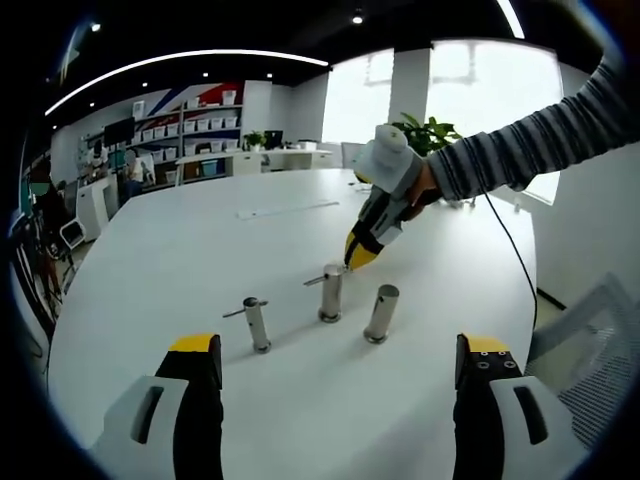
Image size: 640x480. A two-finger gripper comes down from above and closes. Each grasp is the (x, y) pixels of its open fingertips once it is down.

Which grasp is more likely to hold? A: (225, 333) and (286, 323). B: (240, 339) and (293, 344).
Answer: A

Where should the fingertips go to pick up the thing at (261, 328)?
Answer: [[224, 334], [287, 319]]

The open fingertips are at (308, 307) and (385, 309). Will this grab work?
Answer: No

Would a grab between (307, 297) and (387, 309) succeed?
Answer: No

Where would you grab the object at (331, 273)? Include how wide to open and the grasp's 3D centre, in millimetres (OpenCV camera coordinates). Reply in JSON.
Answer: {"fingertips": [[287, 289], [359, 296]], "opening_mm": 76, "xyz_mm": [-10, 50, 216]}

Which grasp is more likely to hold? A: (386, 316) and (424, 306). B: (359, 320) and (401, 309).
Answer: B

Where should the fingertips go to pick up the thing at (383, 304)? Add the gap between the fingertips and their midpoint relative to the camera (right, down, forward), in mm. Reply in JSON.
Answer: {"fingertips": [[372, 304], [390, 325]], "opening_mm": 32, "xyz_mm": [47, 67, 193]}

